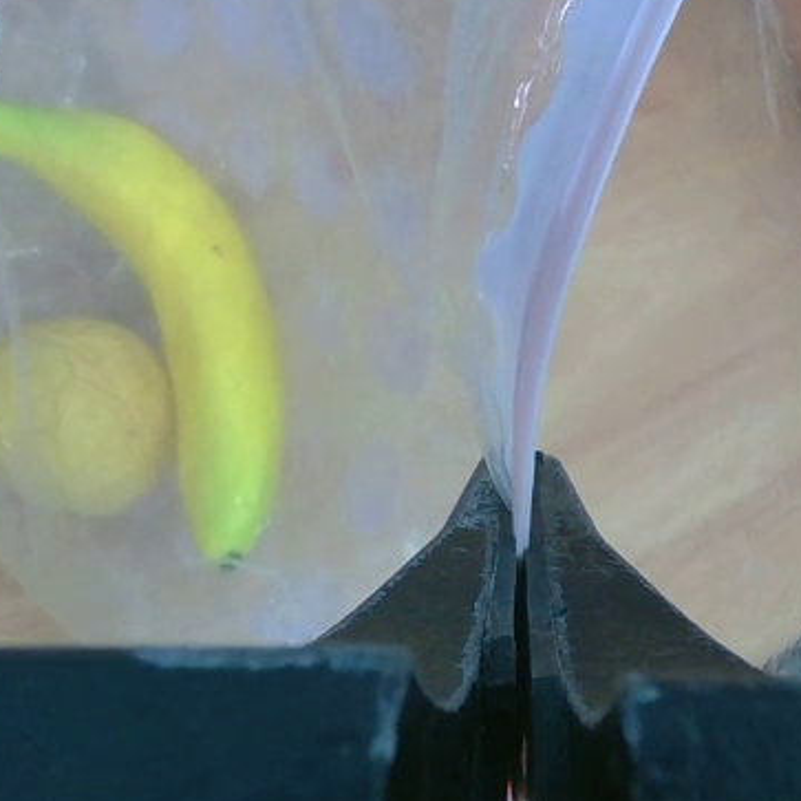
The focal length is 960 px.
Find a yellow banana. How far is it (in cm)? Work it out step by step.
Pixel: (95, 155)
Opposite edges: (41, 108), (279, 477)
Apparent size = √((279 − 41)² + (477 − 108)²) = 439 px
True size ≈ 16.2 cm
Distance from the camera = focal length × true size ÷ apparent size = 960 × 16.2 ÷ 439 = 35.4 cm
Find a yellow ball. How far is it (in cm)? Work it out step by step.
Pixel: (69, 387)
Opposite edges: (60, 320), (87, 515)
Apparent size = √((87 − 60)² + (515 − 320)²) = 197 px
True size ≈ 6.9 cm
Distance from the camera = focal length × true size ÷ apparent size = 960 × 6.9 ÷ 197 = 33.6 cm
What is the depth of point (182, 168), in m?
0.362
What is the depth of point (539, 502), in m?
0.121
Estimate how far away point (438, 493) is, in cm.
39.1
